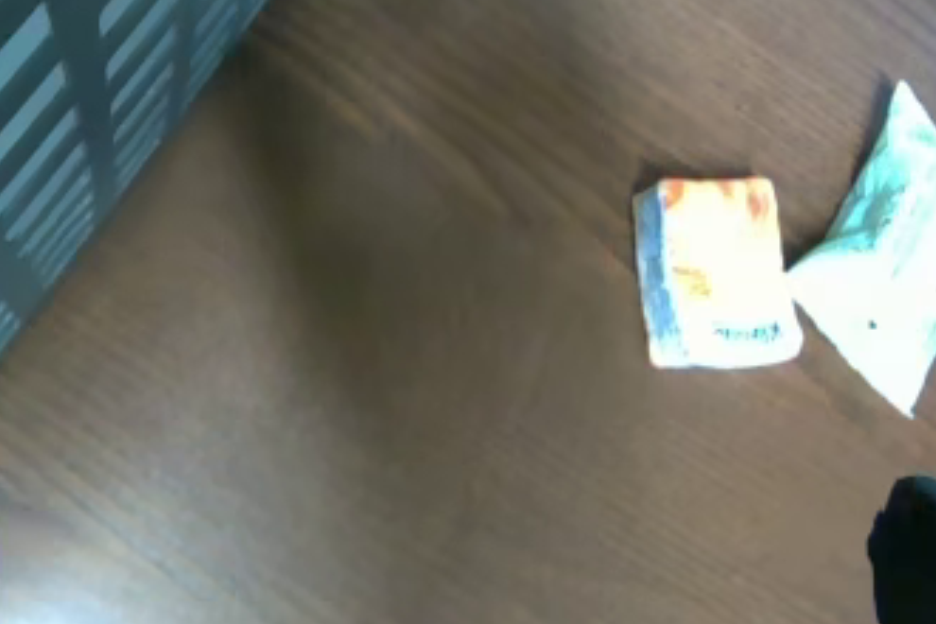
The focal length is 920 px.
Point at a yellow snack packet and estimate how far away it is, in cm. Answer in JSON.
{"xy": [721, 321], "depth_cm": 36.1}
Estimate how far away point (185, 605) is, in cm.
31.6
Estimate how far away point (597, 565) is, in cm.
35.1
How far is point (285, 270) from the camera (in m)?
0.35
